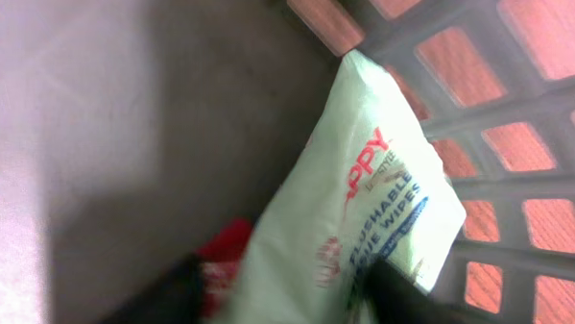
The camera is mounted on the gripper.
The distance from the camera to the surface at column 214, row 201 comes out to 9.9 cm.
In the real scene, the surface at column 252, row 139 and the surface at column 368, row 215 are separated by 4.5 cm, point to point.
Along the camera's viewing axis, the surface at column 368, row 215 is 8.1 cm out.
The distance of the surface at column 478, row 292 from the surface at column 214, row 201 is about 10.6 cm.
